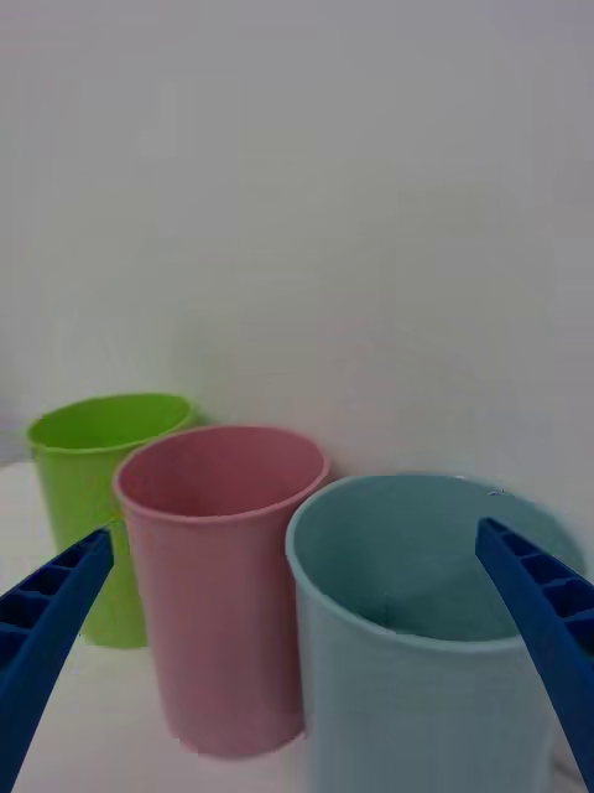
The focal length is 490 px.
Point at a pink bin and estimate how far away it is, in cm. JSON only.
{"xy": [207, 529], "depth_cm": 30.1}
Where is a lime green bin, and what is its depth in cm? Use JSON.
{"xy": [74, 459], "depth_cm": 41.3}
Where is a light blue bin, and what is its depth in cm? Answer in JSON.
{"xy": [405, 653], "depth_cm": 21.0}
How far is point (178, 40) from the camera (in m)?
0.426
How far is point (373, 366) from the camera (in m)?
0.385
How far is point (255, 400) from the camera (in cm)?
48.7
